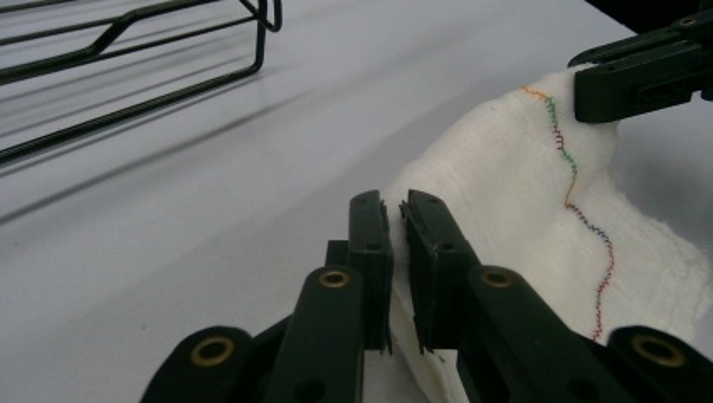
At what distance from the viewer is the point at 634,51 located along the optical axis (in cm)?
15.2

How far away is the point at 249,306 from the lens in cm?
12.9

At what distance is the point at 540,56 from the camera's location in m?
0.27

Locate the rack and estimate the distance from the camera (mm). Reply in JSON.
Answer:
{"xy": [120, 54], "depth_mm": 177}

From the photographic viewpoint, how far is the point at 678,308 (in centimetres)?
16.2

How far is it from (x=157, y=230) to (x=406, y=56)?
7.01 inches

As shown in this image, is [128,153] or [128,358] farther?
[128,153]

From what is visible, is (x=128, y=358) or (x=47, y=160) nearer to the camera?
(x=128, y=358)

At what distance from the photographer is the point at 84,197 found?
0.14 meters

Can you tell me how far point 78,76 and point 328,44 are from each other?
12.9 cm

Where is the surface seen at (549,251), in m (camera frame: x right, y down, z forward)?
(0.077, 0.020, 0.146)

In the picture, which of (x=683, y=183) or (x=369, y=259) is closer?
(x=369, y=259)

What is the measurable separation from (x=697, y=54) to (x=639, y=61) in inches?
0.68

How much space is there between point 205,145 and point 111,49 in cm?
7.6

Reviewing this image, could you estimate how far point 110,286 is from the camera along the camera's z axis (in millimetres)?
122

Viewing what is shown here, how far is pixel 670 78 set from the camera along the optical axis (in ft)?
0.46

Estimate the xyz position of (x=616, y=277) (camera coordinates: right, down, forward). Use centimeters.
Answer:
(11.4, 3.4, 16.0)

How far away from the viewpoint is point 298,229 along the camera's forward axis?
0.15 metres
